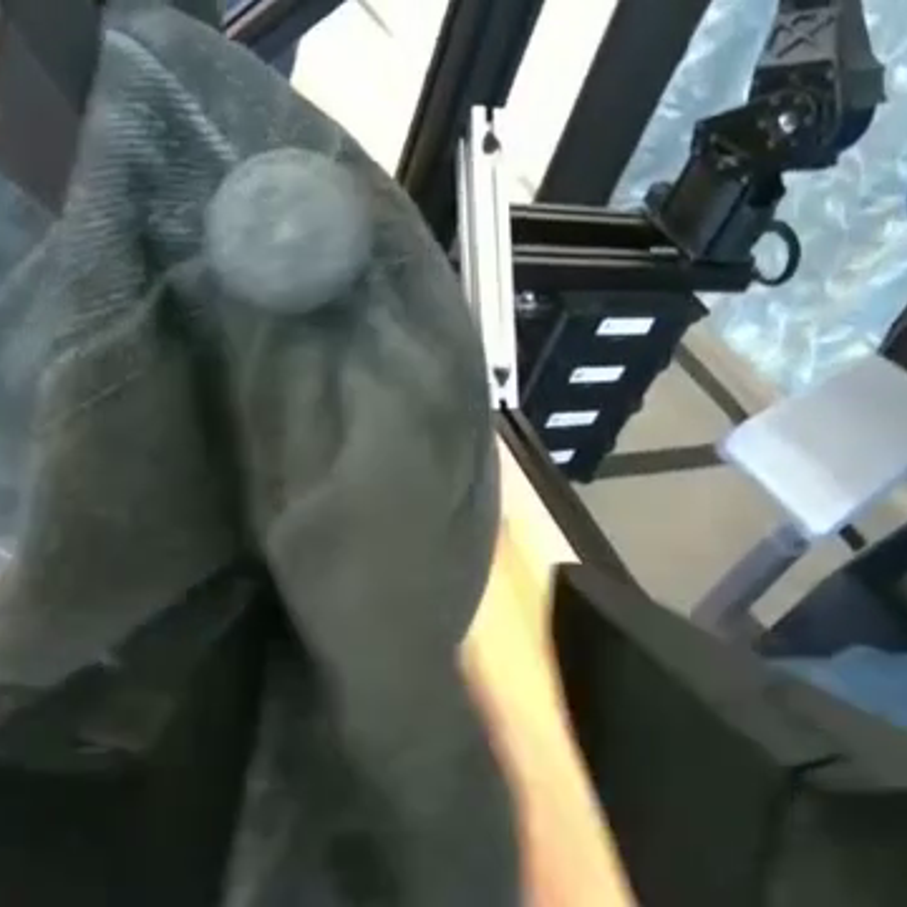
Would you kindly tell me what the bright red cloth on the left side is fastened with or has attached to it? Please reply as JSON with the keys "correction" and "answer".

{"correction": "The cloth on the left is dark greyish green, not bright red.", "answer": "It has a round button on it."}

Checking: how far is the top button @ (280, 225) from my camera right now? Answer in a sentence.

The distance from the camera to the top button @ (280, 225) is 89 mm.

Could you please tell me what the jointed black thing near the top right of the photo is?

It looks like part of a black robotic arm, mounted on a dark metal rail.

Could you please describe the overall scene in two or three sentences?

A dark greyish-green piece of fabric with a round button fills much of the left side, close to the camera, with dark gripper fingers at the bottom. Behind it are a black robotic arm on a metal frame and a black item with a row of white labels. The view is tilted and somewhat blurry, with a shiny, crinkled bluish surface at the upper right.

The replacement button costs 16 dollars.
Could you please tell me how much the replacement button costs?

16 dollars

Determine whether the top button @ (280, 225) is wider than 30 mm. Reply YES or NO.

NO

